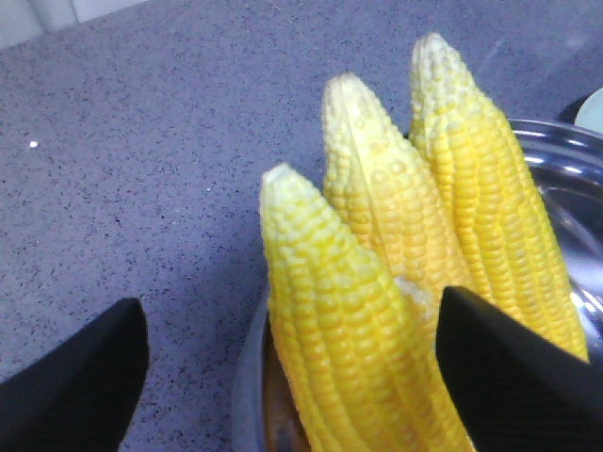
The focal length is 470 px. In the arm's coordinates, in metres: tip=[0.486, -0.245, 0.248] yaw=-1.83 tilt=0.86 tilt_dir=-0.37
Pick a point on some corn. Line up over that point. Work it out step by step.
Corn: pixel (356, 358)
Going straight down, the gripper lands at: (287, 329)
Gap right in the image ≈ 0.018 m
Gap up in the image ≈ -0.007 m
Image right, in the arm's axes = (cos(yaw), sin(yaw)) = (cos(-1.83), sin(-1.83)) = (-0.256, -0.967)
Image up, in the arm's axes = (-sin(yaw), cos(yaw)) = (0.967, -0.256)
Move = gap right × image right + gap up × image up = 0.018 × (-0.256, -0.967) + (-0.007) × (0.967, -0.256) = (-0.011, -0.016) m
New position = tip + move = (0.486, -0.245) + (-0.011, -0.016) = (0.475, -0.261) m
Length of the move = √((-0.011)² + (-0.016)²) = 0.019 m
Lined up before moving (within 0.02 m)? 0.019 < 0.02, so yes
